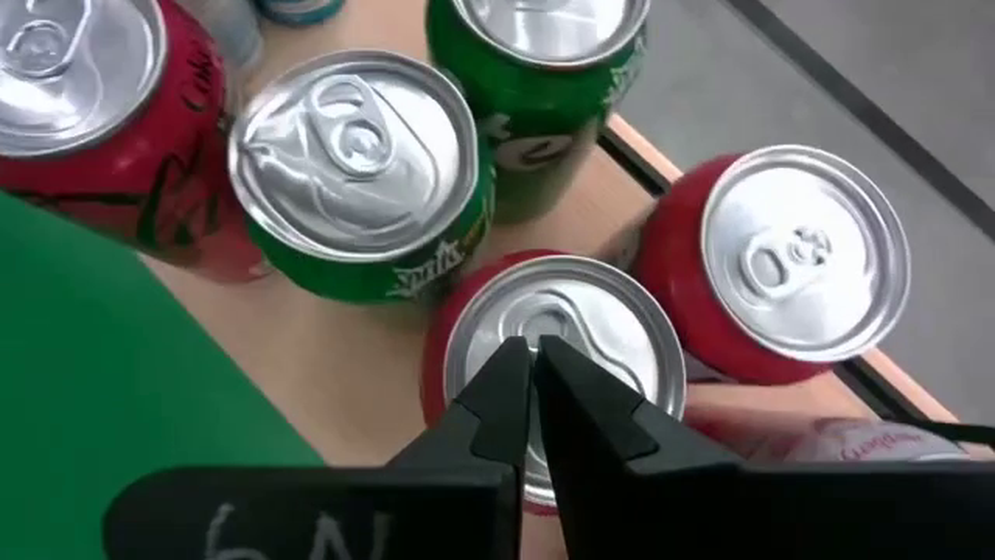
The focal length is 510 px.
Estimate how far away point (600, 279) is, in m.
0.118
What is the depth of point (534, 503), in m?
0.111
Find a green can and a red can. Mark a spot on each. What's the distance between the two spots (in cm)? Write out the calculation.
Green can: at (361, 168), depth ≈ 11.2 cm
Red can: at (771, 269), depth ≈ 12.2 cm
Offset across the image ≈ 9.9 cm
Depth offset = 12.2 - 11.2 = 1.0 cm
Distance = √(offset across the image² + depth offset²) = √(9.9² + 1.0²) = 10.0 cm
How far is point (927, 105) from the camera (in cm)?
131.4
